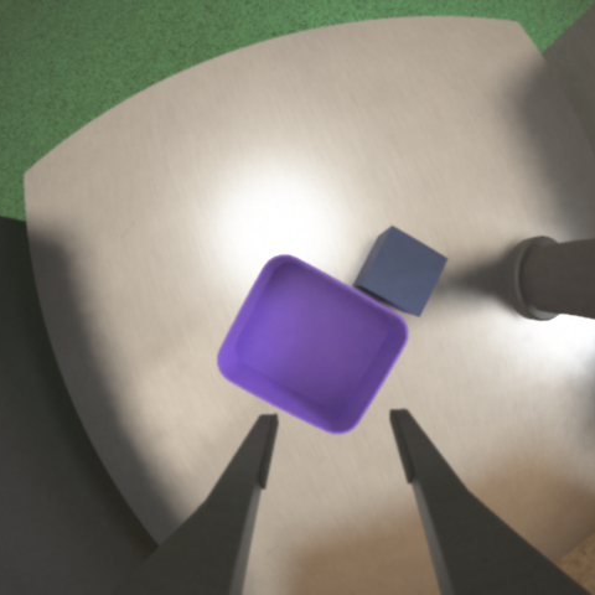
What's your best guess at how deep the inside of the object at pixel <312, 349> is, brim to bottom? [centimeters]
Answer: roughly 5.1 cm
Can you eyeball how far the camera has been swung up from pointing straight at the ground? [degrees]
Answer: roughly 3°
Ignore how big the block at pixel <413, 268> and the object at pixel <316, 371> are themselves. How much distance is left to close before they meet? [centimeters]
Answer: roughly 0.5 cm
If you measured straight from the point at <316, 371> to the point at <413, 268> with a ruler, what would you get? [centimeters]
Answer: roughly 12.4 cm
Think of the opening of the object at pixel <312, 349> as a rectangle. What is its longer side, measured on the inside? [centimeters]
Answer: roughly 11.5 cm
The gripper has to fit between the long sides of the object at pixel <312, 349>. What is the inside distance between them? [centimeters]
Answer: roughly 10.1 cm
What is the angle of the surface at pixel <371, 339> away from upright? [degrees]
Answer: roughly 90°
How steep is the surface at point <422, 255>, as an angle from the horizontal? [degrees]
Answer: roughly 0°
